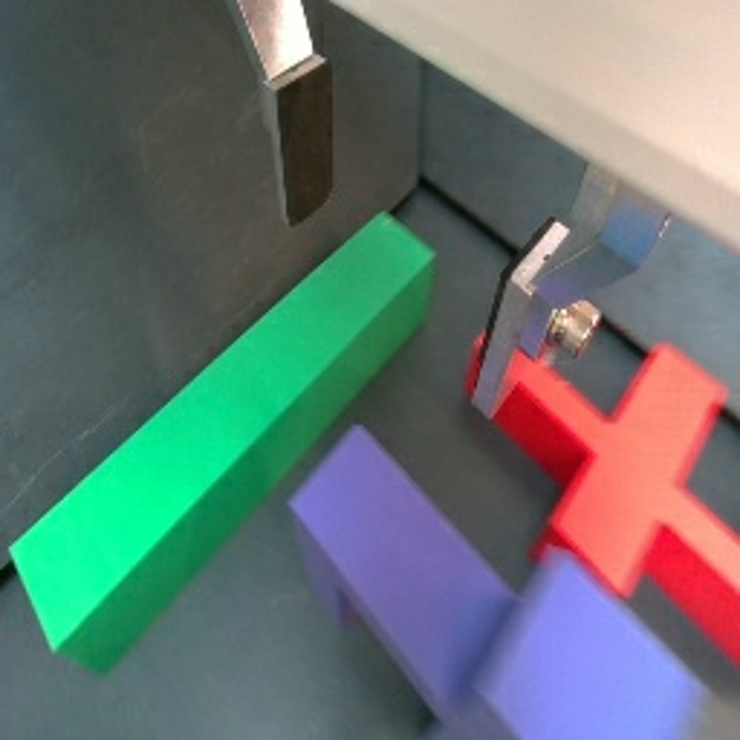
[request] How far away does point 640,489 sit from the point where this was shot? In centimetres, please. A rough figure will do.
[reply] It's 18 centimeters away.
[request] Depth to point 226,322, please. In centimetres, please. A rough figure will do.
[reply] About 23 centimeters.
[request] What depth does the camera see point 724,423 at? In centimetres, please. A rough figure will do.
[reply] That's 23 centimeters.
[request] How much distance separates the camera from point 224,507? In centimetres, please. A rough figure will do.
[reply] It's 19 centimeters away.
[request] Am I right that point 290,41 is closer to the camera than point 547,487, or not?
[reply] Yes
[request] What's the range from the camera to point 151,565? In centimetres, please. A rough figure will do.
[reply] Roughly 17 centimeters from the viewpoint.
